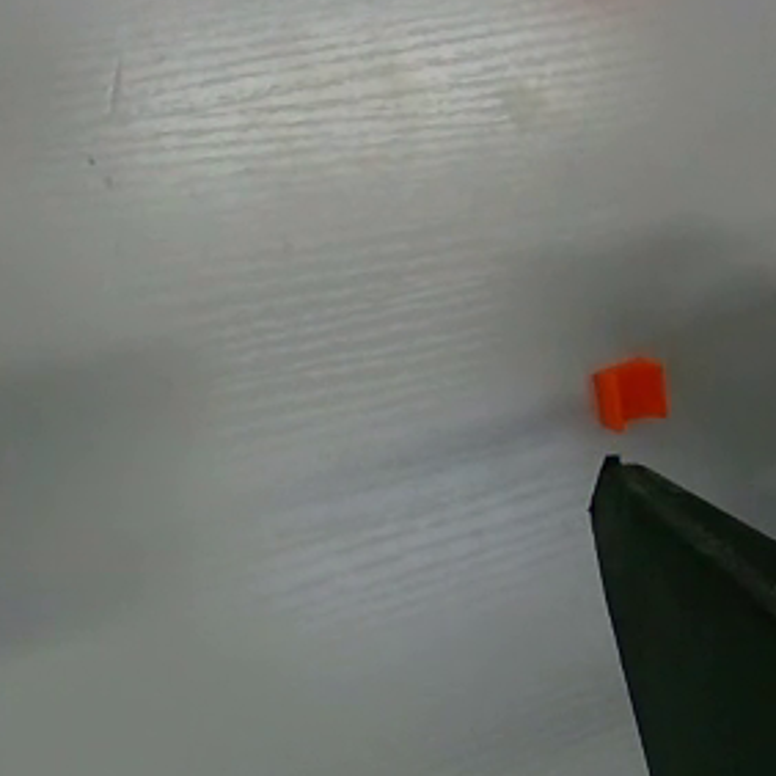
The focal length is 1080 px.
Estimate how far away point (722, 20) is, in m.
0.286
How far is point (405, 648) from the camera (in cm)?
28.8
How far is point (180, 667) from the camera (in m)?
0.266
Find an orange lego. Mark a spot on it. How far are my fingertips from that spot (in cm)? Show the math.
Where the fingertips would meet: at (280, 488), depth ~ 14.9 cm
Orange lego: at (634, 386), depth ~ 29.1 cm
Ahead = object depth - fingertip depth = 29.1 - 14.9 = 14.2 cm
Right of the fingertips ~ 8.9 cm
Down from the fingertips ~ -1.0 cm
Total distance = sqrt(ahead**2 + right**2 + down**2) = sqrt(14.2**2 + 8.9**2 + (-1.0)**2) = 16.8 cm
